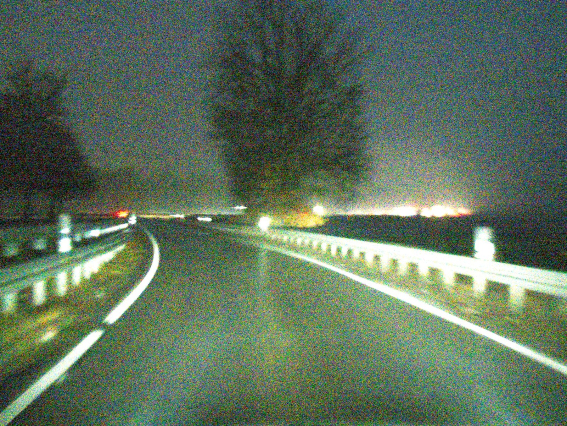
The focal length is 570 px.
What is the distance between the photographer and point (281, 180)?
1389 inches

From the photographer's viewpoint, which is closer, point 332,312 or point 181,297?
point 332,312

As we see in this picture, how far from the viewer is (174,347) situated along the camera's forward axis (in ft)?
22.1

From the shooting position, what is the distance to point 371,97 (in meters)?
33.0

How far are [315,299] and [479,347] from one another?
415 cm

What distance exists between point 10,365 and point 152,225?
86.0 feet

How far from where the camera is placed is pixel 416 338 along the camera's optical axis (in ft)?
22.8

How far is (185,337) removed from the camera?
731 cm

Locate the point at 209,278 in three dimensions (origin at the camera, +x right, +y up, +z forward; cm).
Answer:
(-171, -146, 1339)

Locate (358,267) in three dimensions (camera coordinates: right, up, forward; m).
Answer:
(2.13, -1.47, 16.15)

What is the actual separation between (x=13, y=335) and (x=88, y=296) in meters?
4.08

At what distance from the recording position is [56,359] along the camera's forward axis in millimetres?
6209

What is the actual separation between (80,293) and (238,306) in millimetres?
3560

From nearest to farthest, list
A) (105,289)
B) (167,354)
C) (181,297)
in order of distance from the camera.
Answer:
(167,354)
(181,297)
(105,289)

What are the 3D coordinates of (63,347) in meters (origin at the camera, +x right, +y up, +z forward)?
(-2.57, -1.50, 6.80)

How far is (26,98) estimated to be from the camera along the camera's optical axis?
33891 mm

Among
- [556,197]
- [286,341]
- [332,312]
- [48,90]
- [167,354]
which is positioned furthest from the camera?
[48,90]

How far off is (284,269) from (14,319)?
8.86m

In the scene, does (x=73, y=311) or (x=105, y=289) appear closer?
(x=73, y=311)

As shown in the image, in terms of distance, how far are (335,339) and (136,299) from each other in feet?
15.7

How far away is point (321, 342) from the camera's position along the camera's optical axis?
266 inches

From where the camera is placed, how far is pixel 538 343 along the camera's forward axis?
653cm

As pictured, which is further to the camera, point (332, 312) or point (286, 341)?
point (332, 312)
